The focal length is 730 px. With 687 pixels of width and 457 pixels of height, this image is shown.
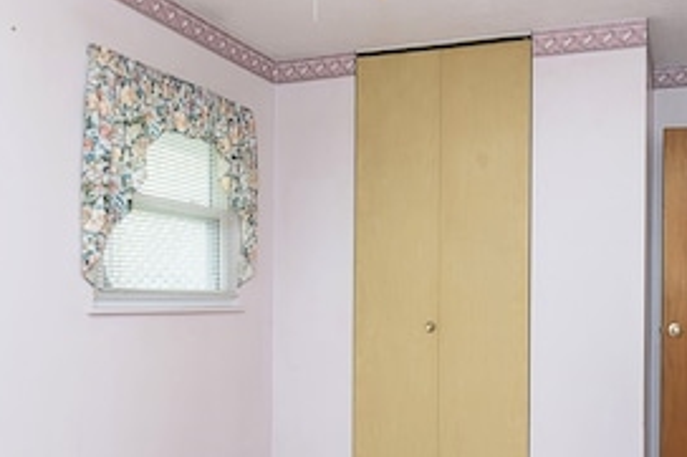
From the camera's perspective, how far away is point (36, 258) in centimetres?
253

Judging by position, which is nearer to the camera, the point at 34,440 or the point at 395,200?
the point at 34,440

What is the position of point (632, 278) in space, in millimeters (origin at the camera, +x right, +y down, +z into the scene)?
(1272, 222, 3040)

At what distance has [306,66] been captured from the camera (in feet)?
12.7

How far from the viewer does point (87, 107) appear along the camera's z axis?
2.74 m

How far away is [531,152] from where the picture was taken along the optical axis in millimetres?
3280

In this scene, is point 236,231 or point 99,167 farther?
point 236,231

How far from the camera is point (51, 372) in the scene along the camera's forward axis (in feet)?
8.40

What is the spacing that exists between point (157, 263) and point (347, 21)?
134cm

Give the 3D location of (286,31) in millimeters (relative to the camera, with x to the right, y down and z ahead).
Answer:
(-240, -901, 3473)

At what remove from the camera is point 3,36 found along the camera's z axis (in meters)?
2.46

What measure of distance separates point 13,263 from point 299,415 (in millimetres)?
1742

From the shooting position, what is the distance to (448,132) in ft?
11.4

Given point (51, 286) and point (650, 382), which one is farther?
point (650, 382)

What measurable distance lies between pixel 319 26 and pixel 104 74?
1.03 meters

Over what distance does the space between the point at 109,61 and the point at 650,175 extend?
2507 millimetres

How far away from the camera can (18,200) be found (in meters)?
2.49

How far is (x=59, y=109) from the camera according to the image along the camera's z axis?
8.72 ft

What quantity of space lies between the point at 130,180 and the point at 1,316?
0.72 m

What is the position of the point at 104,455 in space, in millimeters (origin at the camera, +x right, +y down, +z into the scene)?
(-860, 842, 2741)

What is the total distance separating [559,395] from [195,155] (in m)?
1.95
